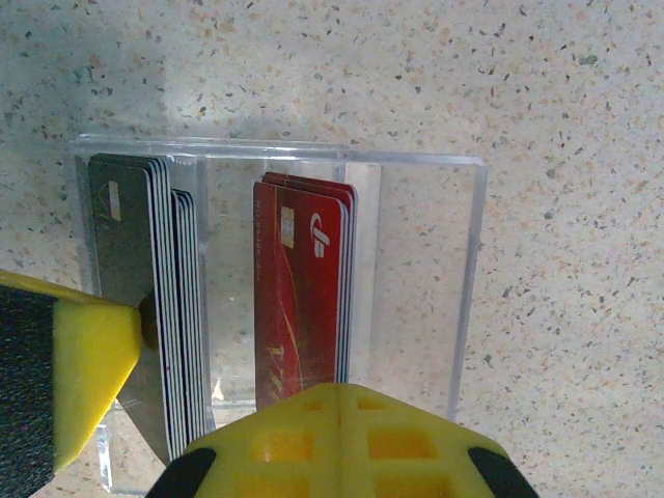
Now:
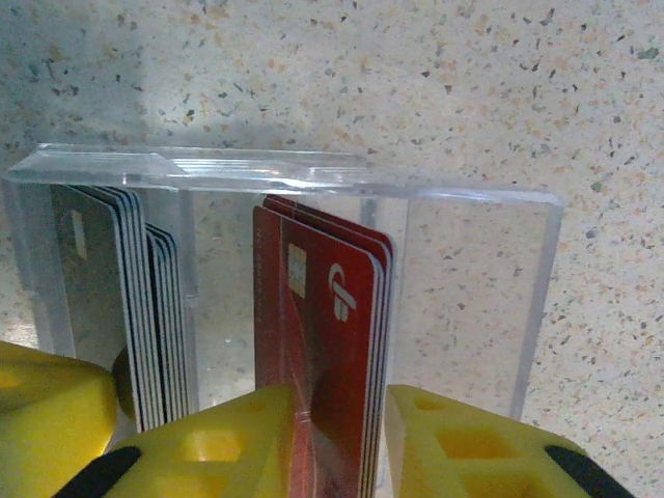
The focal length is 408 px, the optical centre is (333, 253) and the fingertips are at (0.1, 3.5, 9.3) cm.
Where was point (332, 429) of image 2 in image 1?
[315, 355]
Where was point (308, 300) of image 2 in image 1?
[296, 248]
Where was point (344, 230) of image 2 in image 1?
[321, 187]
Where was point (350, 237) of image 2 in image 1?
[324, 190]
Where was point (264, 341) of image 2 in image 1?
[261, 295]
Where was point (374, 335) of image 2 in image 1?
[342, 263]
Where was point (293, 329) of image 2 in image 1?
[284, 277]
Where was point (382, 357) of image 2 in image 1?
[351, 286]
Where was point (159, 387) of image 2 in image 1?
[177, 317]
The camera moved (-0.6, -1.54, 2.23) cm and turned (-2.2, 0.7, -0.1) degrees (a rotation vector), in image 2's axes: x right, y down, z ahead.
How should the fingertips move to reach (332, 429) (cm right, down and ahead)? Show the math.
In image 1: (315, 355)
Lens distortion: small
With the camera's turn undone = (315, 355) rotated by (2.2, -0.7, 0.1) degrees = (310, 339)
Parallax in y = 339 - 429 = -90 px
Pixels from centre = 339 - 253 = 86 px
Depth = (focal length · move down - pixels from centre · move ahead) / parallax = (408 · (-1.54) - 86 · 2.23) / (-90) = (-628.32 - 191.78) / (-90) = -820.1 / (-90) = 9.1 cm
Right of the camera = (x - centre x) · depth / focal length = (332 - 333) · 9.1 / 408 = 0.0 cm
Down from the camera = (y - centre y) · depth / focal length = (429 - 253) · 9.1 / 408 = 3.9 cm
Offset = (right, down, depth) - fingertips = (0.0, 3.9, 9.1) - (0.1, 3.5, 9.3) = (-0.1, 0.4, -0.2) cm
Would the fingertips close on that exact spot? yes
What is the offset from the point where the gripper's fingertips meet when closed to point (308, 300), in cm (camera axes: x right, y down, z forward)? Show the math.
In image 1: (296, 248)
Lens distortion: small
With the camera's turn undone = (296, 248) rotated by (2.2, -0.7, 0.1) degrees = (291, 232)
Parallax in y = 232 - 300 = -68 px
Pixels from centre = 232 - 253 = -21 px
Depth = (focal length · move down - pixels from centre · move ahead) / parallax = (408 · (-1.54) - (-21) · 2.23) / (-68) = (-628.32 - (-46.83)) / (-68) = -581.49 / (-68) = 8.6 cm
Right of the camera = (x - centre x) · depth / focal length = (308 - 333) · 8.6 / 408 = -0.5 cm
Down from the camera = (y - centre y) · depth / focal length = (300 - 253) · 8.6 / 408 = 1.0 cm
Offset = (right, down, depth) - fingertips = (-0.5, 1.0, 8.6) - (0.1, 3.5, 9.3) = (-0.6, -2.5, -0.7) cm
Would the fingertips close on that exact spot? no
